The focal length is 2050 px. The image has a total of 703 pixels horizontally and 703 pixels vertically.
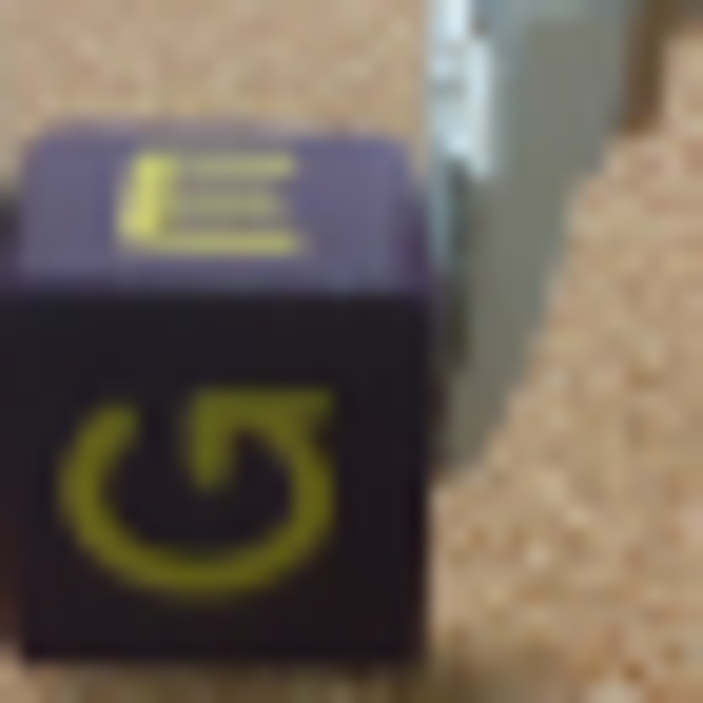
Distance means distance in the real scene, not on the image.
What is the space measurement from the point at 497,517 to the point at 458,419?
49 millimetres

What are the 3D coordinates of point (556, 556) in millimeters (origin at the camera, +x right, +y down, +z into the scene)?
(22, 22, 218)

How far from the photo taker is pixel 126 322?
168mm

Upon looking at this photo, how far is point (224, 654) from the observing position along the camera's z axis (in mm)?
188

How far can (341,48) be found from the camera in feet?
1.35

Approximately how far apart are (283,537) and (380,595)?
0.42 inches

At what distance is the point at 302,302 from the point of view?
0.550ft

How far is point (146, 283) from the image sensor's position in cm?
16.7

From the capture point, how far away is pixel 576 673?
19.7cm

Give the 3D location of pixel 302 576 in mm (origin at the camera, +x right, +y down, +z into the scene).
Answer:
(-4, 20, 183)

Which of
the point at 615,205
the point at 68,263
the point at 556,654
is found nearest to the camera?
the point at 68,263

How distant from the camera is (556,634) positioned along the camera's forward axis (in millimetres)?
204

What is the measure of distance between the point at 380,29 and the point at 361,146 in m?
0.23

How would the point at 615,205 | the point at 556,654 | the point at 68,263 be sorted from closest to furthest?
the point at 68,263
the point at 556,654
the point at 615,205

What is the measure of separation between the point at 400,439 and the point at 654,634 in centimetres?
4.3

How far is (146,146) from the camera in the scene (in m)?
0.19

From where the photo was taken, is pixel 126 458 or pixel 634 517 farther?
pixel 634 517

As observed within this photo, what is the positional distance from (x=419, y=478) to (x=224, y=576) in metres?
0.02

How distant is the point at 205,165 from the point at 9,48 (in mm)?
256

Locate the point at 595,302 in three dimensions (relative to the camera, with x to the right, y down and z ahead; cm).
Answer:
(3.3, -0.7, 28.0)

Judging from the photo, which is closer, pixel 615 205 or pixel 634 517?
pixel 634 517

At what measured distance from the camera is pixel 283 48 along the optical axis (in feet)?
1.36
